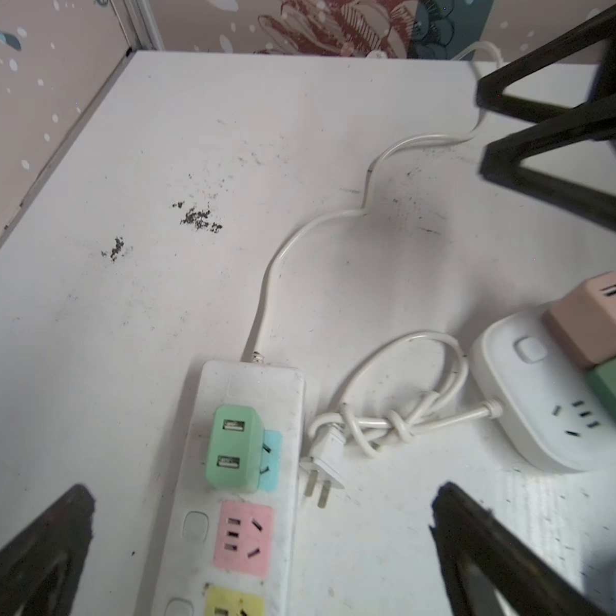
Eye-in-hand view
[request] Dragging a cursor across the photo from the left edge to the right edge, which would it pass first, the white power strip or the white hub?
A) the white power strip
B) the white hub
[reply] A
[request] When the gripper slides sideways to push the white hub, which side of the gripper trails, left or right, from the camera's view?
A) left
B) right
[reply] A
